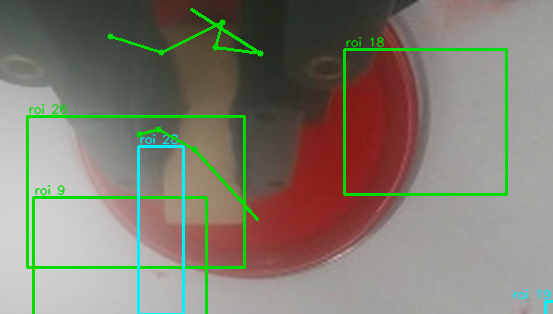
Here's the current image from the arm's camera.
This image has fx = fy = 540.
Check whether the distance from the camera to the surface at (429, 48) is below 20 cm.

Yes.

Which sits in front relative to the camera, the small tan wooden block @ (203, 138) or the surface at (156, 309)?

The nearer one is the small tan wooden block @ (203, 138).

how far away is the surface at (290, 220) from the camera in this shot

Around 13 cm.

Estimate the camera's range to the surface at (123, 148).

Roughly 8 cm from the viewpoint.

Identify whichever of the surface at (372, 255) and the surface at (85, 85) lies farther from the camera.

The surface at (372, 255), it's more distant.

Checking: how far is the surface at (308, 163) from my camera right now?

12 cm.

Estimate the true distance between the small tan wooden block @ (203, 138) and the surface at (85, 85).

~3 cm

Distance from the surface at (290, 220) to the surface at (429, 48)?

Looks like 5 cm.

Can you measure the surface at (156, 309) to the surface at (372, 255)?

Roughly 6 cm in a straight line.

